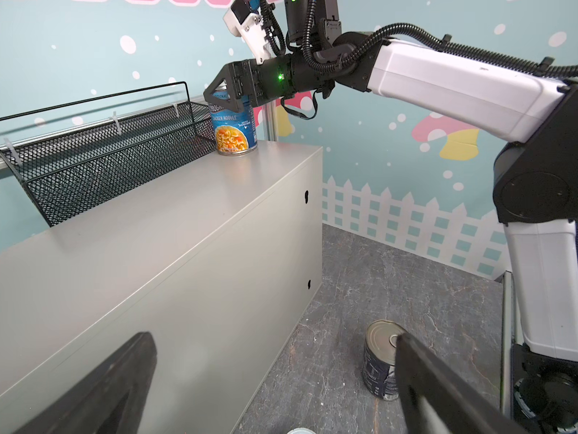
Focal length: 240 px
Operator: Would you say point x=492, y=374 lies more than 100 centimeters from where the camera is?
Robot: no
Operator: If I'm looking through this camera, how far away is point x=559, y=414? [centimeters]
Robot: 39
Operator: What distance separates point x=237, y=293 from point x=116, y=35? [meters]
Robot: 0.54
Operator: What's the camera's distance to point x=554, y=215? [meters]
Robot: 0.27
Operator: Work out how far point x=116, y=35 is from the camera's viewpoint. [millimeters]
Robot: 462
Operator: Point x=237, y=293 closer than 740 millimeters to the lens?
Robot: yes
